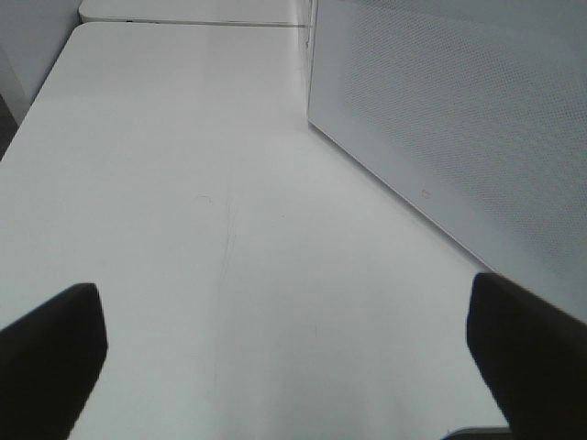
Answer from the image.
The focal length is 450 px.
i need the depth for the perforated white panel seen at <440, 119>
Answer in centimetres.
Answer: 37.6
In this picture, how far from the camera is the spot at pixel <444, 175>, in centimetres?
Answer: 40.1
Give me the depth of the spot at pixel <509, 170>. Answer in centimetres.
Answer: 34.3
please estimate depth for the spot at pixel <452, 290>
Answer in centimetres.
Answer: 40.1
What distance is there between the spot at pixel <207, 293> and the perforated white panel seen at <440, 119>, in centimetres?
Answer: 24.6
